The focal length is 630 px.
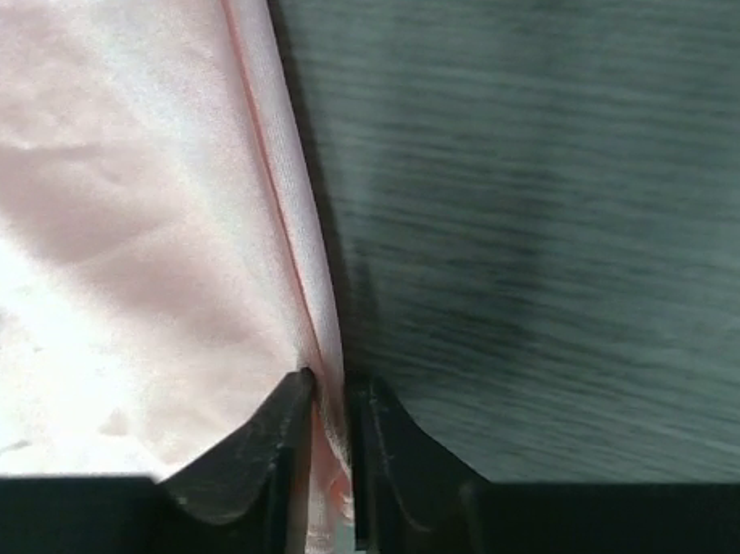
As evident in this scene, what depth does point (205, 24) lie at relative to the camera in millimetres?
137

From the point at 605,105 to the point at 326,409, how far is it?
0.092 meters

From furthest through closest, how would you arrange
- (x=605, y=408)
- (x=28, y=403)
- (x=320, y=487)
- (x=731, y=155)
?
(x=28, y=403), (x=320, y=487), (x=605, y=408), (x=731, y=155)

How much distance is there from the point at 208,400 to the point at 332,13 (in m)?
0.101

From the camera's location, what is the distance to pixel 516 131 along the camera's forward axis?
0.125 metres

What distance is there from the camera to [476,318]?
0.455ft

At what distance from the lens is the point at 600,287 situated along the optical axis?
0.129m

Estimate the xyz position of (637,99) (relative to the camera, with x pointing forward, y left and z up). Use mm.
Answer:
(118, -48, 32)

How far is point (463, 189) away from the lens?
0.432 feet

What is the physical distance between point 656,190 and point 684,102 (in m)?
0.016

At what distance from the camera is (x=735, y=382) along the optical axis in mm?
126

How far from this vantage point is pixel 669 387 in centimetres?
13.1

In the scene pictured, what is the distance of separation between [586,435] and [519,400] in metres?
0.016

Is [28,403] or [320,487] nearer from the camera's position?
[320,487]

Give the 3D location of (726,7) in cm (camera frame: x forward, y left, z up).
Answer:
(11.0, -6.0, 4.5)

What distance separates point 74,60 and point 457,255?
0.328 feet

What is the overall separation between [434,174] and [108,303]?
0.304ft

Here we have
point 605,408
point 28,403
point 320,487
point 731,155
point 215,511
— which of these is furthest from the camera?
point 28,403

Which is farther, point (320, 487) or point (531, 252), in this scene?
point (320, 487)

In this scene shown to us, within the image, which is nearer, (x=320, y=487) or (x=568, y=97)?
(x=568, y=97)

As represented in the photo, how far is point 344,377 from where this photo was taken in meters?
0.153

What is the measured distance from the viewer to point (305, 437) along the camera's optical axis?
0.377ft

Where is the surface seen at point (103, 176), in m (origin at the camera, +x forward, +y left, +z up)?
(0.155, 0.066, 0.025)
